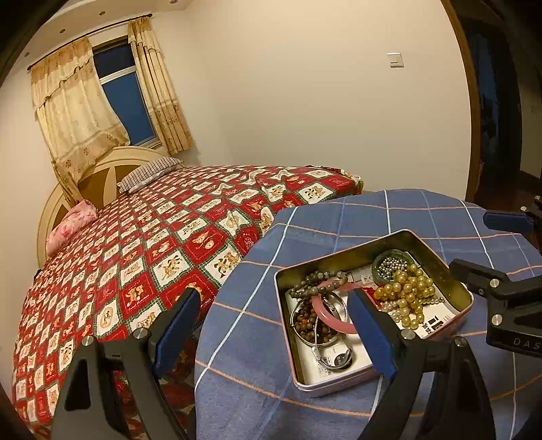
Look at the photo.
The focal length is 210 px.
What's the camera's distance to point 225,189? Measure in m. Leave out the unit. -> 0.700
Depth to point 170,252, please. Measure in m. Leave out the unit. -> 0.434
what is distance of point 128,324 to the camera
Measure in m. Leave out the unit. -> 0.287
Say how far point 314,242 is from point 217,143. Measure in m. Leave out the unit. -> 2.339
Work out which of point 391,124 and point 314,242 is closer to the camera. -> point 314,242
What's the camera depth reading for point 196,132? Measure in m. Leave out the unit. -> 2.078
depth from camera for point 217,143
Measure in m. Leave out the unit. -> 2.279
